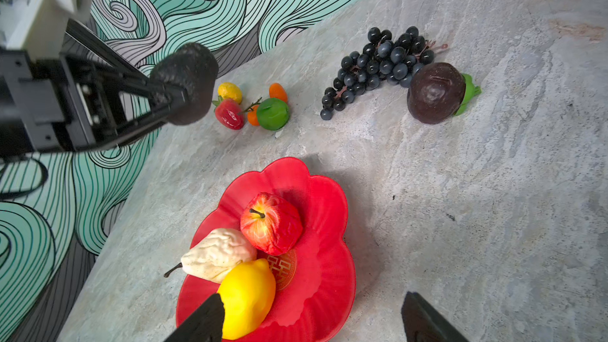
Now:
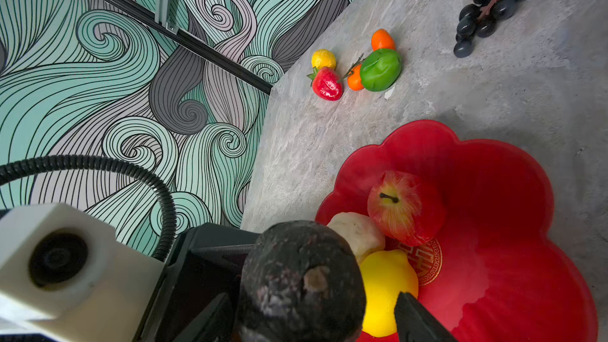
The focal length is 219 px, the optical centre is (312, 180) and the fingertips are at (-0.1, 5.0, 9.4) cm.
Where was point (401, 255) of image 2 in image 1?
[263, 263]
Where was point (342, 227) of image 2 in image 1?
[217, 240]
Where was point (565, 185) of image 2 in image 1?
[365, 211]
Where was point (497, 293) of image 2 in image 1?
[324, 287]
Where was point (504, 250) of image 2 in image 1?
[329, 254]
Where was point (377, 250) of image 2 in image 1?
[246, 261]
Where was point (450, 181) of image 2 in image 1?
[306, 205]
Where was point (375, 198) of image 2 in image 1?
[247, 213]
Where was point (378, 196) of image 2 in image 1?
[249, 211]
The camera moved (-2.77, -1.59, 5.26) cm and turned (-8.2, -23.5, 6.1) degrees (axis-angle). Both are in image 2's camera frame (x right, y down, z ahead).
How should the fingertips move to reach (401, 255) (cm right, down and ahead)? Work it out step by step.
Same point in image 1: (263, 263)
Lens distortion: small
Corrected for the turn = (263, 263) rotated by (8.2, 23.5, -6.1) degrees = (361, 228)
Parallax in x = 361 − 401 = -40 px
Pixels from centre = 361 − 312 = 49 px
Depth = (focal length × move right − pixels from centre × move ahead) ÷ parallax = (219 × (-2.77) − 49 × 5.26) ÷ (-40) = (-606.63 − 257.74) ÷ (-40) = -864.37 ÷ (-40) = 21.6 cm
Right of the camera ≈ 8.8 cm
Down from the camera ≈ 7.0 cm
Offset = (right, down, depth) − fingertips = (8.8, 7.0, 21.6) − (-0.1, 5.0, 9.4) = (8.9, 2.0, 12.2) cm
Between the fingers? no
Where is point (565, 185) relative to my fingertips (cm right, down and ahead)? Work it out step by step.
Same point in image 1: (365, 211)
Lens distortion: small
Corrected for the turn = (365, 211) rotated by (8.2, 23.5, -6.1) degrees = (479, 170)
Parallax in x = 479 − 565 = -86 px
Pixels from centre = 479 − 312 = 167 px
Depth = (focal length × move right − pixels from centre × move ahead) ÷ parallax = (219 × (-2.77) − 167 × 5.26) ÷ (-86) = (-606.63 − 878.42) ÷ (-86) = -1485.05 ÷ (-86) = 17.3 cm
Right of the camera ≈ 20.2 cm
Down from the camera ≈ 0.4 cm
Offset = (right, down, depth) − fingertips = (20.2, 0.4, 17.3) − (-0.1, 5.0, 9.4) = (20.3, -4.6, 7.9) cm
Between the fingers? no
